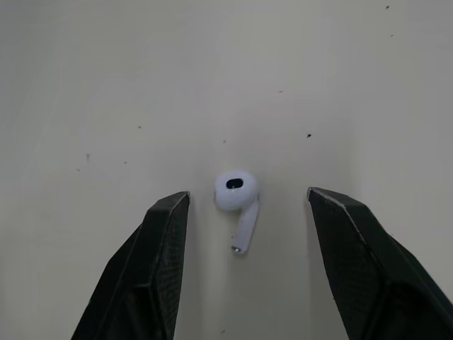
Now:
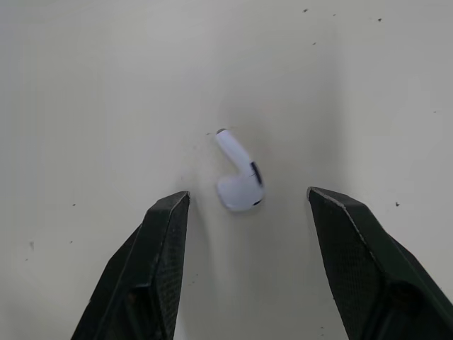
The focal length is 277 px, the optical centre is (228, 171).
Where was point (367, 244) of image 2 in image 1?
on the gripper
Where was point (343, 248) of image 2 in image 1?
on the gripper
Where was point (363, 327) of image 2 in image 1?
on the gripper
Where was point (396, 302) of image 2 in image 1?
on the gripper
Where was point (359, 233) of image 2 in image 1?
on the gripper
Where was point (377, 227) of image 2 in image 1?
on the gripper
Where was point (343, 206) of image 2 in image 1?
on the gripper
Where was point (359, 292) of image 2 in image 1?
on the gripper
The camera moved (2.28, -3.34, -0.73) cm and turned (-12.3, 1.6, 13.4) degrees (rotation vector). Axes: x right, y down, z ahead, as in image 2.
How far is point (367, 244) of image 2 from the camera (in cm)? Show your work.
Match in image 1: it moves with the camera, so can't triangulate
Depth by eye ≈ 6.4 cm
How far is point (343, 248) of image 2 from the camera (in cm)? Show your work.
Match in image 1: it moves with the camera, so can't triangulate
Depth by eye ≈ 7.4 cm
